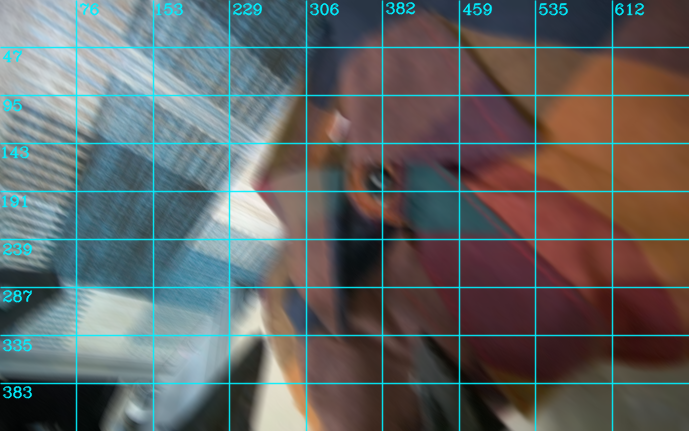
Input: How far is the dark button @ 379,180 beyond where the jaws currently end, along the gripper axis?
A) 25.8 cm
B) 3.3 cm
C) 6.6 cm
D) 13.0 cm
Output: B
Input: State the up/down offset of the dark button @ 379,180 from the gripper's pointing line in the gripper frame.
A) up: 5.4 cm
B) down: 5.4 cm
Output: A
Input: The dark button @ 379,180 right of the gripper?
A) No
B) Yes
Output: B
